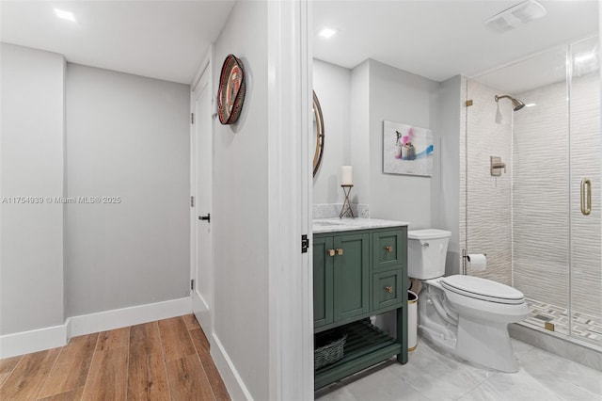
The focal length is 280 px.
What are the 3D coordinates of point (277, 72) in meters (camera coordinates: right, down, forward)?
(-0.09, -0.50, 1.11)

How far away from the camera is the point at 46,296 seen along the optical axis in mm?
2133

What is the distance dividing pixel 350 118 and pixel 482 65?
1.23 meters

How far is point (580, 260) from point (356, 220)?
1.74m

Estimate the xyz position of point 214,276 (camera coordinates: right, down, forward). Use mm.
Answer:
(-607, 534, 2002)

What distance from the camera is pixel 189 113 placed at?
2791mm

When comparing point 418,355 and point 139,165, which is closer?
point 418,355

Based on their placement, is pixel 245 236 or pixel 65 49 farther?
pixel 65 49

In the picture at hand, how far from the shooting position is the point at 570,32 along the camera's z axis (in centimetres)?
201

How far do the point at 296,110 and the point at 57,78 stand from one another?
2182 mm

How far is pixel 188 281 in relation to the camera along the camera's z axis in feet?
9.19

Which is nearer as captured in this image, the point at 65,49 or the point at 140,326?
the point at 65,49

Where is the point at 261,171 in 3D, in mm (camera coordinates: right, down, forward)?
(-178, -128, 1265)

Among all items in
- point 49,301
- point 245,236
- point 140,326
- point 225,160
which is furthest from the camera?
point 140,326

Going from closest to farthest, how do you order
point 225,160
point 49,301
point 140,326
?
point 225,160 → point 49,301 → point 140,326

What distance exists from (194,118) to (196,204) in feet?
2.75

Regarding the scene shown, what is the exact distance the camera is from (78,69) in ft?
7.68

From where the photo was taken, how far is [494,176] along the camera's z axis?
2717 mm

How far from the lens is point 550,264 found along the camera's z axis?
2.35 meters

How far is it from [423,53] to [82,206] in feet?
10.1

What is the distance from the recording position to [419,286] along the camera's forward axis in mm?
2490

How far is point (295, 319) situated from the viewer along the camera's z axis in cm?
112

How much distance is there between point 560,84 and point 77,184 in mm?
3962
